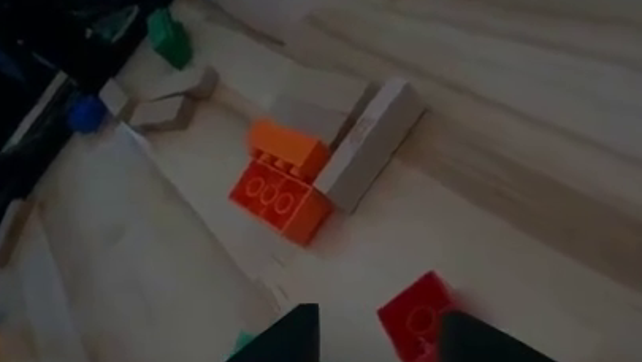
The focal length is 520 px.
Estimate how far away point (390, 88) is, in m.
0.285
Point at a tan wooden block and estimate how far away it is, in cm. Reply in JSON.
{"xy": [392, 113], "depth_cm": 28.3}
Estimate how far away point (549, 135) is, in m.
0.245
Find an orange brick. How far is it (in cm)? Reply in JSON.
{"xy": [284, 200], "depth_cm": 30.3}
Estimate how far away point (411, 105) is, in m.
0.288
